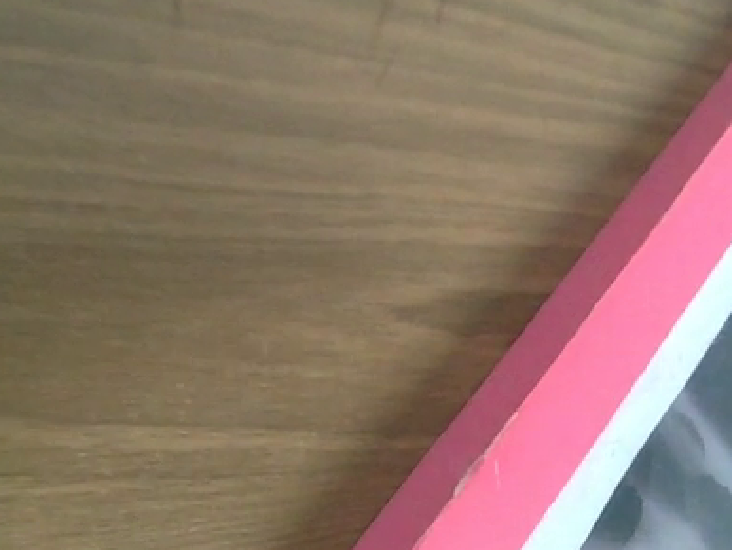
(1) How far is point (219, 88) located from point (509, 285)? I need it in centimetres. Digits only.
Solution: 7.9
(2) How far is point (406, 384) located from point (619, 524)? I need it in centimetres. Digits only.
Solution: 6.3
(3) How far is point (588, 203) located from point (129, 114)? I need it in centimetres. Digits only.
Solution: 11.3
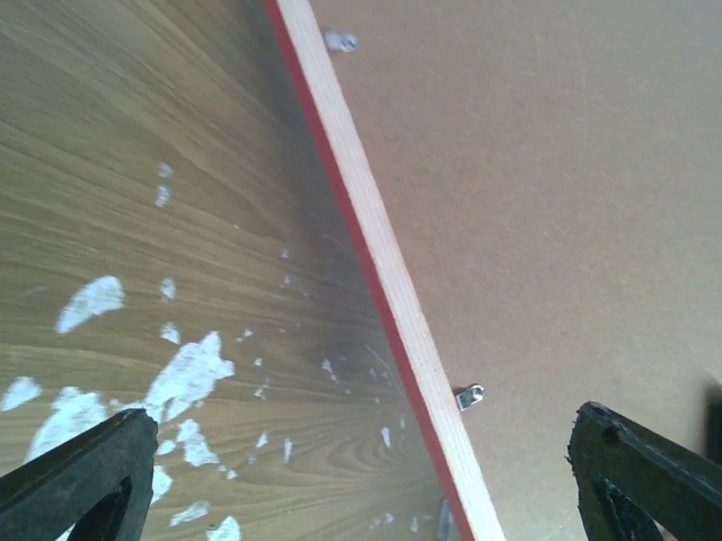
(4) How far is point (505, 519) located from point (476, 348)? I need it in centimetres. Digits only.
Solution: 8.0
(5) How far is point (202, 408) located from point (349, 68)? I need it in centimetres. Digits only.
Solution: 16.8
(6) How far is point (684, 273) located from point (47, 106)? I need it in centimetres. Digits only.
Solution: 31.8
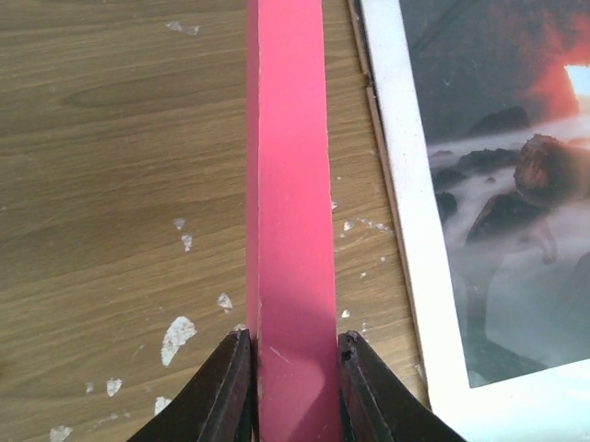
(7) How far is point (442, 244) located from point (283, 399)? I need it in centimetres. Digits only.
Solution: 16.7
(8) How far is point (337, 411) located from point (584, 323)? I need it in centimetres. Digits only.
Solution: 24.4
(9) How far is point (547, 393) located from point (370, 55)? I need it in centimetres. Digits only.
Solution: 23.2
